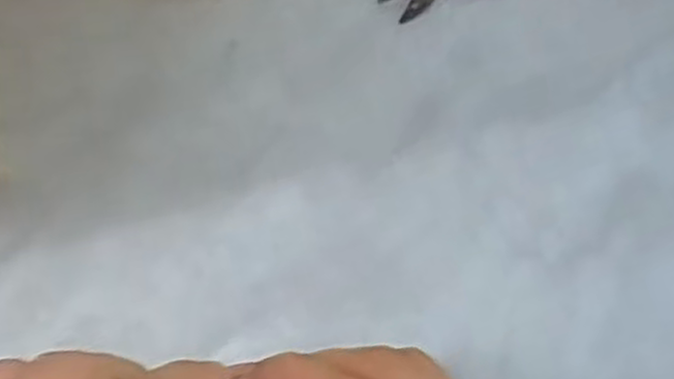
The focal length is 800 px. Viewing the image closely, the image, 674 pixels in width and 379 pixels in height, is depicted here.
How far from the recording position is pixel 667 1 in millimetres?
449

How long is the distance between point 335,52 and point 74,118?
0.141m

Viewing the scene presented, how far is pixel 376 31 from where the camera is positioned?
0.439 metres

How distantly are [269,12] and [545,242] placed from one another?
19.6cm

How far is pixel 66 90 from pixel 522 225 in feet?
0.818

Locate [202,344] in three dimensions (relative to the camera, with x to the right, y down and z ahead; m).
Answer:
(-0.063, 0.072, 0.385)

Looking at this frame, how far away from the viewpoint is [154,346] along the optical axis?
38.6 cm

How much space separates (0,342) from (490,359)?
228mm

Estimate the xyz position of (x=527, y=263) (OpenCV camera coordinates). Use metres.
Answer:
(0.095, 0.037, 0.396)

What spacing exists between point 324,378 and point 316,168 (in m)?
0.167

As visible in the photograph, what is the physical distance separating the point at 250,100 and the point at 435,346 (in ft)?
0.522

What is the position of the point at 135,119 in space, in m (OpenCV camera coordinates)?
(-0.105, -0.037, 0.423)

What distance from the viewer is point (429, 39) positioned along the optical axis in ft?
1.437

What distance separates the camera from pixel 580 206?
0.409m

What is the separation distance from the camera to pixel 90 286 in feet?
1.299

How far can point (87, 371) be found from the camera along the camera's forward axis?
8.78 inches

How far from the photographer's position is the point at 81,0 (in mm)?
451

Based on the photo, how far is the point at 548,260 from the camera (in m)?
0.398
